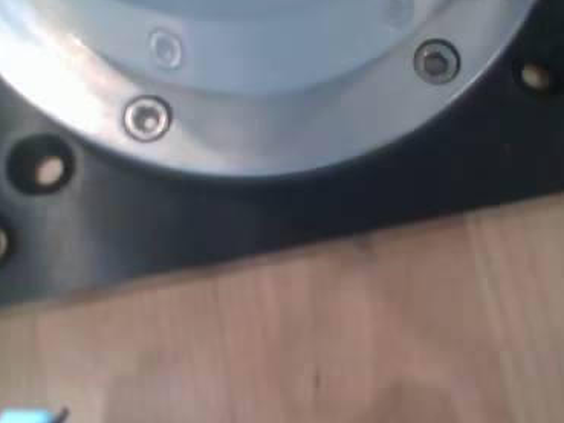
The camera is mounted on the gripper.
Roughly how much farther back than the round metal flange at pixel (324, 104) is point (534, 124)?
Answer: 1.1 inches
